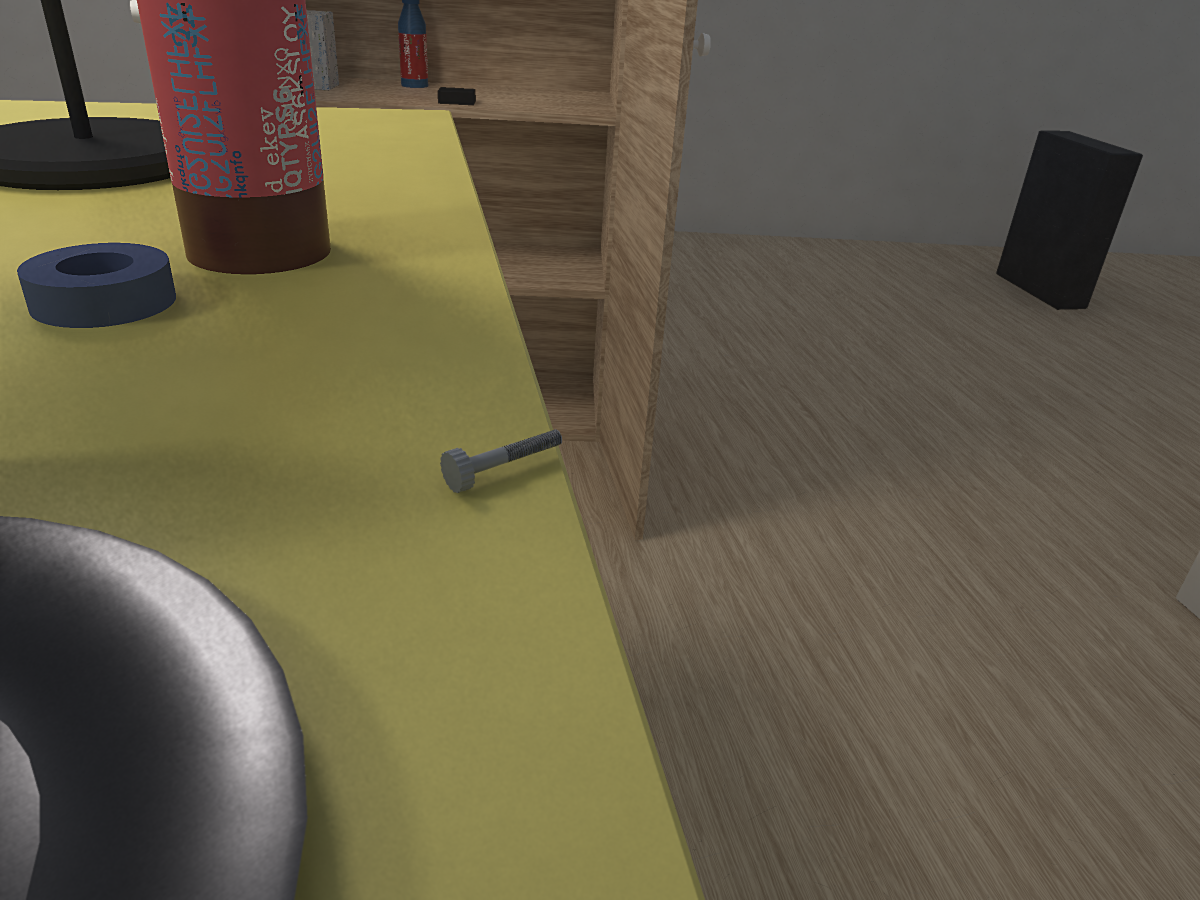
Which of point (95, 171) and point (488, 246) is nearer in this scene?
point (488, 246)

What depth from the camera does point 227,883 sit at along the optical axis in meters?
0.157

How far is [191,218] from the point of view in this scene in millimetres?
445

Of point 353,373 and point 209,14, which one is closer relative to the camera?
point 353,373

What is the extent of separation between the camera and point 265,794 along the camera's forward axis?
0.173 meters

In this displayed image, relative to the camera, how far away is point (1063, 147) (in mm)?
2540

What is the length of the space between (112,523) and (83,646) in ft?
0.225

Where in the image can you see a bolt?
[465, 466]

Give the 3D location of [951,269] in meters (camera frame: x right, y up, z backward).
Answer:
(1.165, 0.598, -2.882)

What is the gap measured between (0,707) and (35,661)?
1.2 cm

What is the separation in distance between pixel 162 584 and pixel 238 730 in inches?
2.26

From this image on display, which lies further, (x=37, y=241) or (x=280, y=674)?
(x=37, y=241)

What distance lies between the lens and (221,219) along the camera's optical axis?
43.9 cm

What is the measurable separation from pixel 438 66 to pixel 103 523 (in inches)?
62.00

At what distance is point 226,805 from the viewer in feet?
0.562

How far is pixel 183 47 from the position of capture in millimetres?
399

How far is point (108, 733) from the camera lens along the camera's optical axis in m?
0.189

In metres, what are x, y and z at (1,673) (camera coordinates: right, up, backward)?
(-0.141, -0.053, -0.205)
